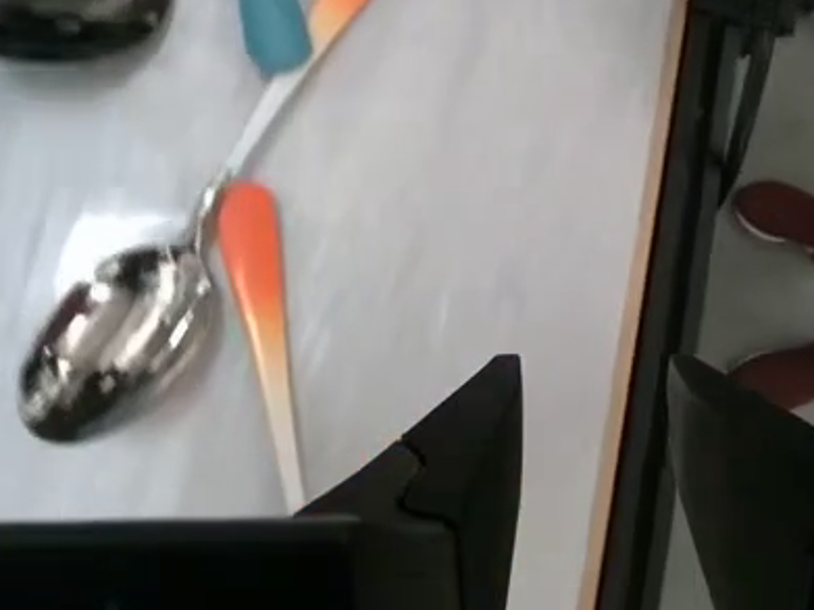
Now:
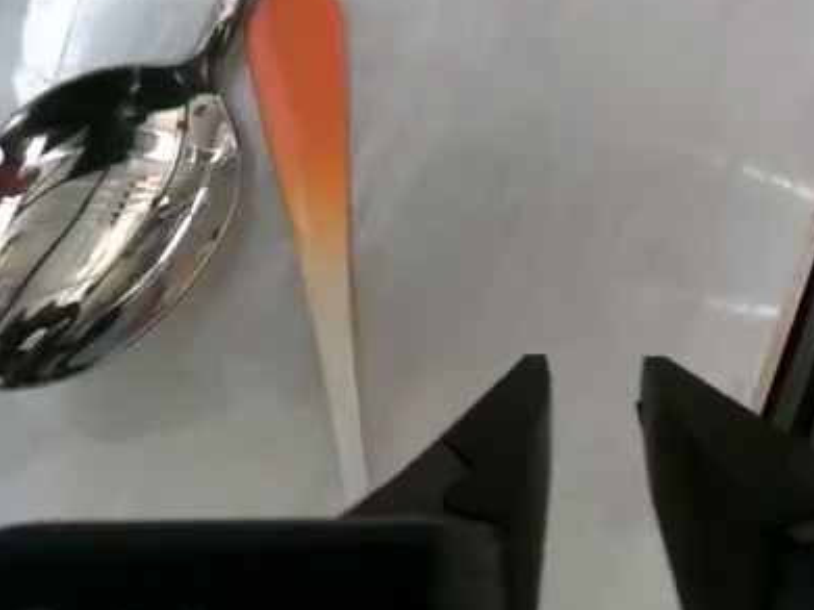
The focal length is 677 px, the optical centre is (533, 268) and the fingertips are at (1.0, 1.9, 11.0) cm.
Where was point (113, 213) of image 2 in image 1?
[137, 324]
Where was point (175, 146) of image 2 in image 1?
[172, 288]
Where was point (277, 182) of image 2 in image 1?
[238, 308]
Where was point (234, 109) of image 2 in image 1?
[209, 267]
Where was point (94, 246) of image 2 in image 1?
[128, 342]
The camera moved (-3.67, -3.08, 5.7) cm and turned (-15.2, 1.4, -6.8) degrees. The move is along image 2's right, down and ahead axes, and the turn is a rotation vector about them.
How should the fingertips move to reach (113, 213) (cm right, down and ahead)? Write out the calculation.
Match in image 1: (137, 324)
Lens distortion: small
With the camera's turn undone = (137, 324) rotated by (15.2, -1.4, 6.8) degrees = (112, 92)
Shift in y = 92 - 213 = -121 px
Pixels from centre = 92 - 268 = -176 px
Depth = (focal length * move down - pixels from centre * move ahead) / shift = (677 * (-3.08) - (-176) * 5.7) / (-121) = (-2085.16 - (-1003.2)) / (-121) = -1081.96 / (-121) = 8.9 cm
Right of the camera = (x - centre x) * depth / focal length = (113 - 533) * 8.9 / 677 = -5.5 cm
Down from the camera = (y - centre y) * depth / focal length = (213 - 268) * 8.9 / 677 = -0.7 cm
From the fingertips = (right, down, depth) - fingertips = (-5.5, -0.7, 8.9) - (1.0, 1.9, 11.0) = (-6.5, -2.6, -2.1) cm
Between the fingers? no
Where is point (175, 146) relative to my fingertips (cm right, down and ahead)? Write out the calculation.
Match in image 1: (172, 288)
Lens distortion: small
With the camera's turn undone = (172, 288) rotated by (15.2, -1.4, 6.8) degrees = (148, 58)
Shift in y = 58 - 146 = -88 px
Pixels from centre = 58 - 268 = -210 px
Depth = (focal length * move down - pixels from centre * move ahead) / shift = (677 * (-3.08) - (-210) * 5.7) / (-88) = (-2085.16 - (-1197)) / (-88) = -888.16 / (-88) = 10.1 cm
Right of the camera = (x - centre x) * depth / focal length = (175 - 533) * 10.1 / 677 = -5.3 cm
Down from the camera = (y - centre y) * depth / focal length = (146 - 268) * 10.1 / 677 = -1.8 cm
From the fingertips = (right, down, depth) - fingertips = (-5.3, -1.8, 10.1) - (1.0, 1.9, 11.0) = (-6.3, -3.7, -0.9) cm
Between the fingers? no
